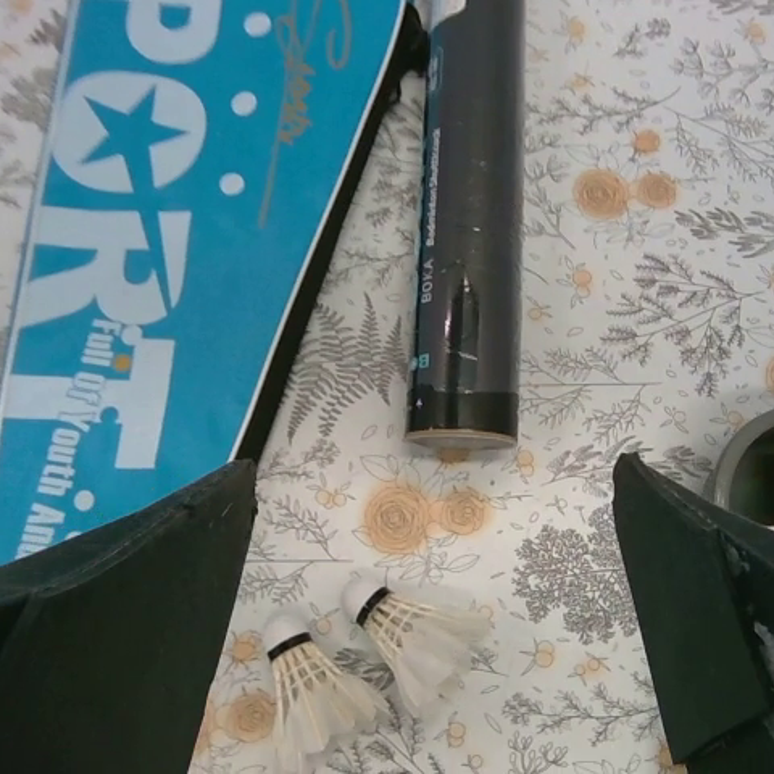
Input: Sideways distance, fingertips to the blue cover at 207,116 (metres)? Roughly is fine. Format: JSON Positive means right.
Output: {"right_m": -0.16}
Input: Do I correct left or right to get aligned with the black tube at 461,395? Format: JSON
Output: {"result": "right"}
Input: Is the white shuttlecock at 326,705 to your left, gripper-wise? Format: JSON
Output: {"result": true}
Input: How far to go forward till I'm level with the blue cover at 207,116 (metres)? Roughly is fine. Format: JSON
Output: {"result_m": 0.34}
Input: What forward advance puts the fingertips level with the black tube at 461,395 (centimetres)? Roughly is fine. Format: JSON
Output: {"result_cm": 14}
